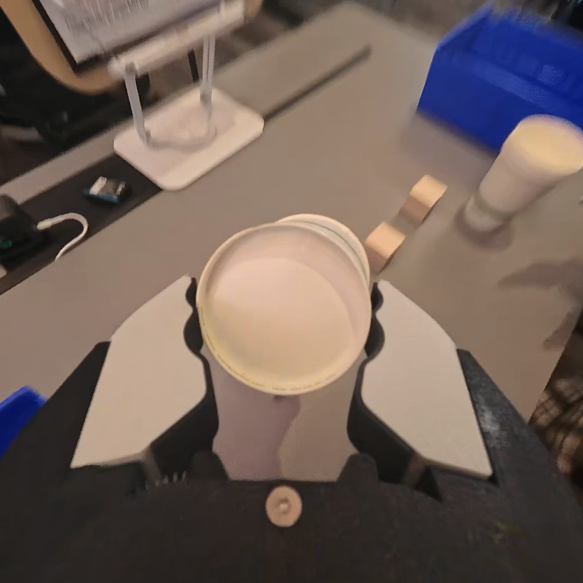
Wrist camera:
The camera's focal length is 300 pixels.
The point at 153,233 — depth in cm? A rough figure will do. Write numbers in words.
Forty-three centimetres.
The point at 53,200 — depth in cm? A rough figure will do. Write numbers in words.
Forty-five centimetres.
The point at 559,432 — depth in cm? A rough figure will do. Write numbers in words.
Forty-one centimetres.
The point at 297,144 — depth in cm? A rough figure will do. Write numbers in words.
Fifty-four centimetres.
The point at 246,220 — depth in cm? A rough figure will do. Write numbers in words.
Forty-five centimetres.
The point at 295,187 — depth in cm? A rough figure will do. Write numbers in words.
Forty-nine centimetres.
